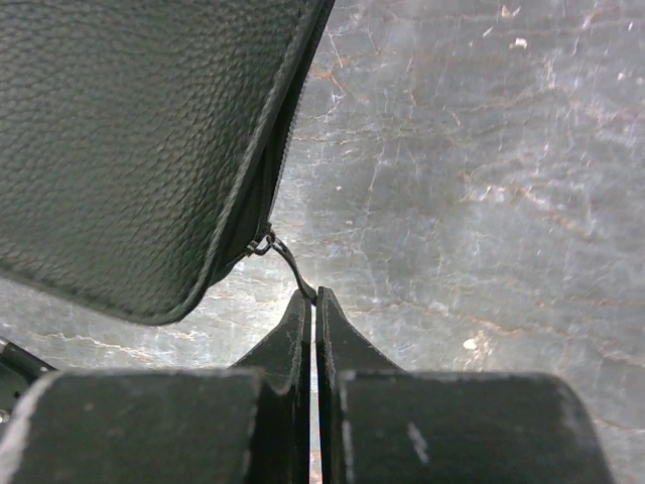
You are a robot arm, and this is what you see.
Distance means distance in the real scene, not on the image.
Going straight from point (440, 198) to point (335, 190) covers 7.4 centimetres.
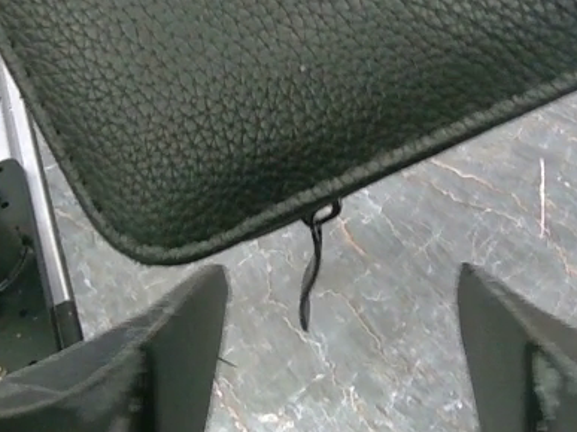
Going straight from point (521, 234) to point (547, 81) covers 30.3 centimetres.
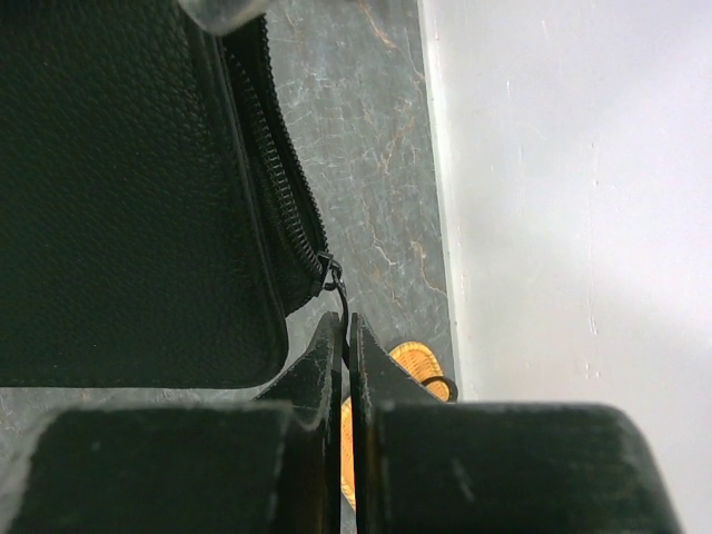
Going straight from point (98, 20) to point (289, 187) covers 5.7 centimetres.
